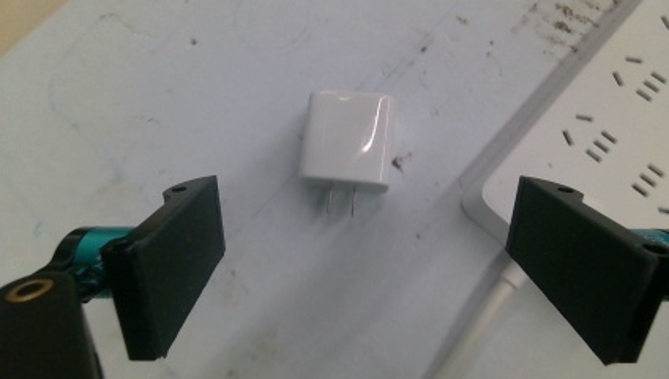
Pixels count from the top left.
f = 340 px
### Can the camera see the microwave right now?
no

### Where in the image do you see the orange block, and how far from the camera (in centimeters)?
There isn't an orange block in this view.

### Estimate the camera's range to the white charger.
That's 16.8 centimetres.

### distance the surface at (78, 213) and the surface at (534, 362)
I get 26.2 centimetres.

